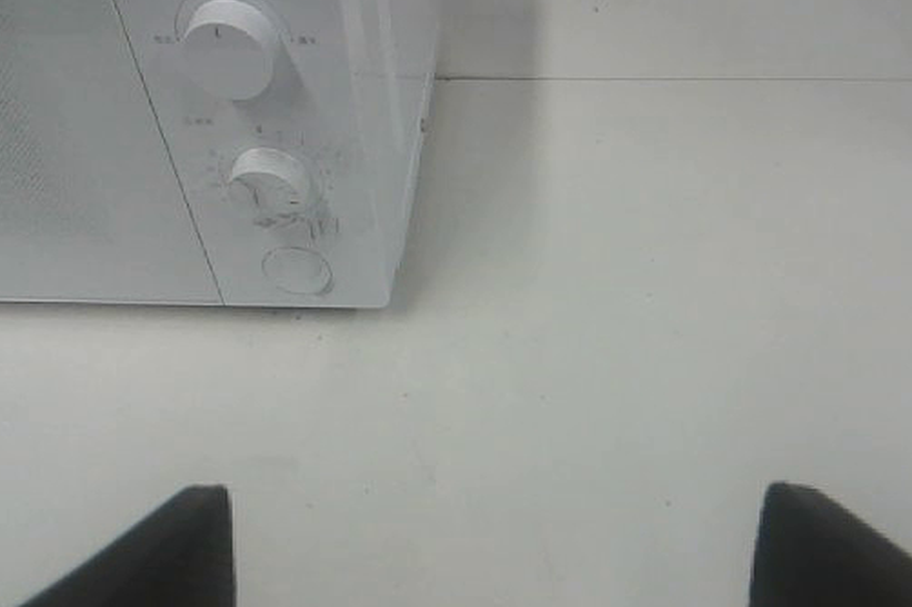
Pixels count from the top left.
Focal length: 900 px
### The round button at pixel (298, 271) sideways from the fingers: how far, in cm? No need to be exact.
10 centimeters to the left

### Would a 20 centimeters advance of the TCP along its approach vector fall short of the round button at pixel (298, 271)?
yep

